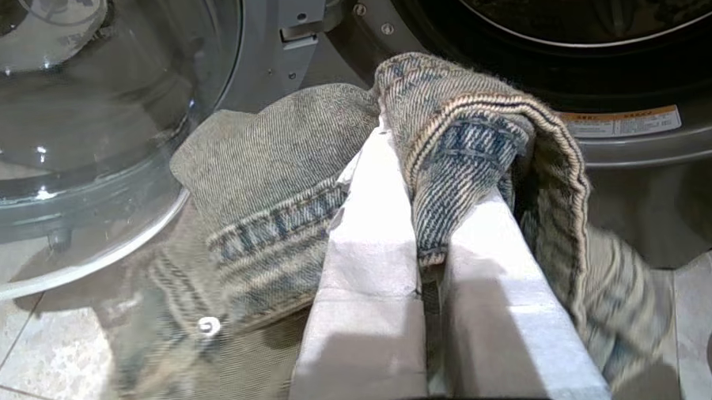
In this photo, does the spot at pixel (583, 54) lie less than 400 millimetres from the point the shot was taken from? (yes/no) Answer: No
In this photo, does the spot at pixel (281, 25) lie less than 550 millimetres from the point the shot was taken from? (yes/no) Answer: Yes
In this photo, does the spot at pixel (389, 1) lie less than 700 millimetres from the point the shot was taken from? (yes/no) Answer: Yes
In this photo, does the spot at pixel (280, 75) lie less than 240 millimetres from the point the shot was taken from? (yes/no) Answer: No
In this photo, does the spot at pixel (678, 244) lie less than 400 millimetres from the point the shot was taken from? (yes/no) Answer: No
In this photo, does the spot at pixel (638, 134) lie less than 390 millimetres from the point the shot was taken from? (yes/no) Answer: No
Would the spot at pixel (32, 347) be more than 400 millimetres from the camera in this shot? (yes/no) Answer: Yes
